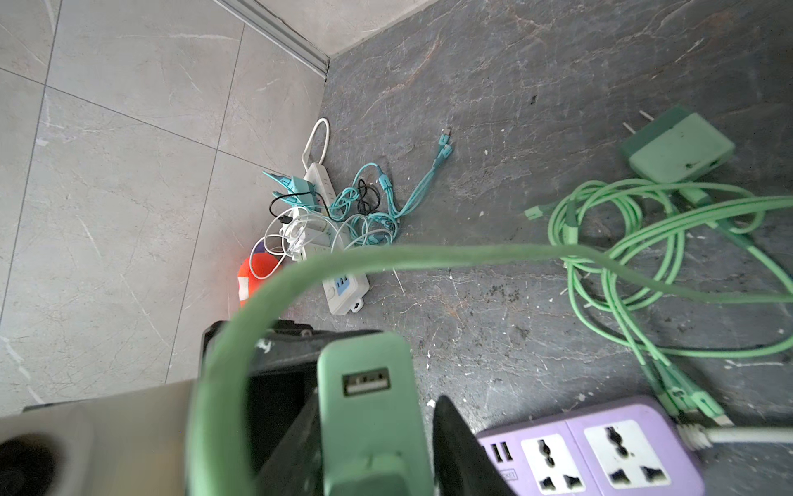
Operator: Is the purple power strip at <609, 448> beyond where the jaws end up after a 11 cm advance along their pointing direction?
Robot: no
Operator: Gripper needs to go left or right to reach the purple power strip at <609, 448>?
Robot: The purple power strip at <609, 448>? right.
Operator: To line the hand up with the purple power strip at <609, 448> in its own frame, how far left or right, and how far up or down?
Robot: Move the gripper 16.2 cm to the right and 11.5 cm down.
